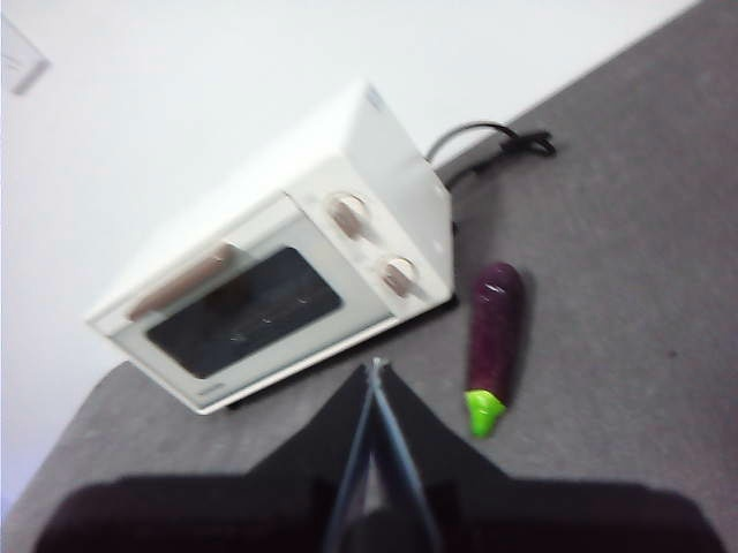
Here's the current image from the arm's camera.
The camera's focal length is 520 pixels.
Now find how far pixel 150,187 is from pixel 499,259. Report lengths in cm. 63.6 centimeters
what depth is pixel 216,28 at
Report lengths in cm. 74.2 centimeters
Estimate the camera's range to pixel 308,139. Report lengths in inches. 20.4 inches
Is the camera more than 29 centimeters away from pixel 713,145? yep
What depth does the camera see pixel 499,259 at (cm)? 54.4 centimeters
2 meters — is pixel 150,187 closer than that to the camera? yep
